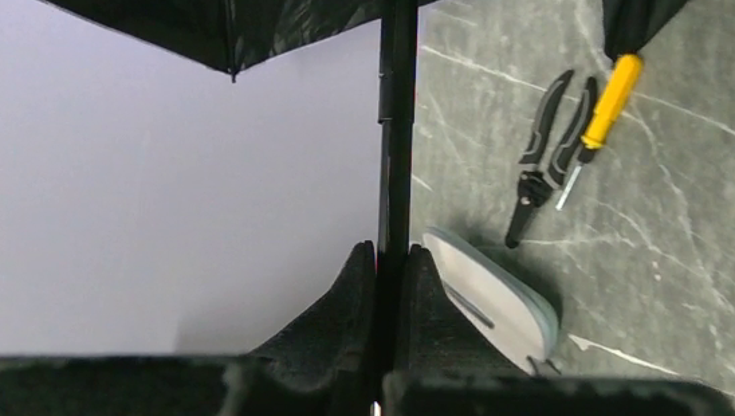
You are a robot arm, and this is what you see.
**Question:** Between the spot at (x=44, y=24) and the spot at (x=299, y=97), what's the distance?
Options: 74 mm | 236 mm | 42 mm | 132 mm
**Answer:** 236 mm

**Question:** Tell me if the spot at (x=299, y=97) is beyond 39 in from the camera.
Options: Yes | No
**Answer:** No

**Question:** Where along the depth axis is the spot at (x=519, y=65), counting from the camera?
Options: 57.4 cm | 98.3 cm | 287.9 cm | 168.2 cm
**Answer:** 57.4 cm

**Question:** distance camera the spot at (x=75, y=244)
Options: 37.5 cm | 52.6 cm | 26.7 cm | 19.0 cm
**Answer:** 52.6 cm

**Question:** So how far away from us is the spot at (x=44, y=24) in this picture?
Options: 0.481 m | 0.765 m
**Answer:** 0.481 m

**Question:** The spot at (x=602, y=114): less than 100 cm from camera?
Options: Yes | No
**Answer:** Yes

